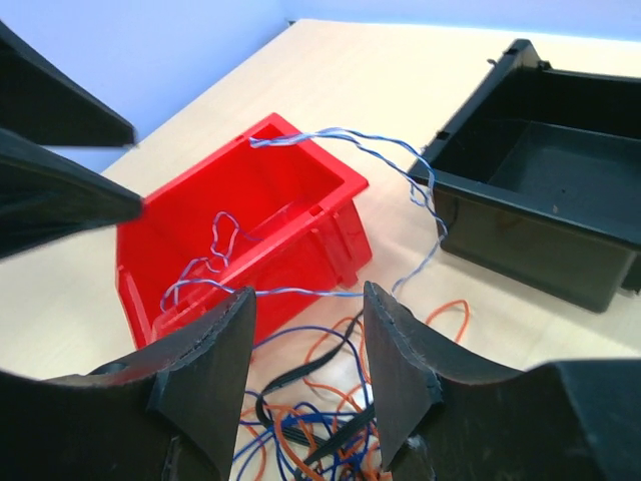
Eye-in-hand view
> From this vantage point, how far off is the black bin located at 546,190?
A) 146 mm B) 514 mm C) 274 mm
C)
> Report the depth value at the spot at pixel 246,104.
A) 490 mm B) 319 mm C) 1155 mm D) 752 mm
A)
> For this image, determine the depth of the spot at pixel 2,114.
A) 189 mm B) 108 mm
A)
